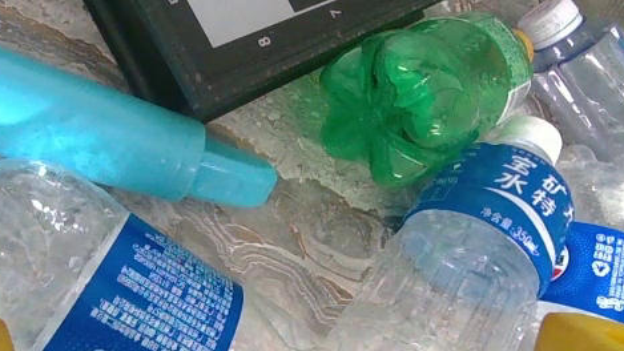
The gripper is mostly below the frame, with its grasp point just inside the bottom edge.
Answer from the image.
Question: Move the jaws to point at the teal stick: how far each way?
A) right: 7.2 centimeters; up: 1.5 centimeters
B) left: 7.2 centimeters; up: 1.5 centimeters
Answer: B

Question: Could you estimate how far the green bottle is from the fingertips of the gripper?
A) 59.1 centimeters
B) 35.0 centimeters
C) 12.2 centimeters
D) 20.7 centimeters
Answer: C

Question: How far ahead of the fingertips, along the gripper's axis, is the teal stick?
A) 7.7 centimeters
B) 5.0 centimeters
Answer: A

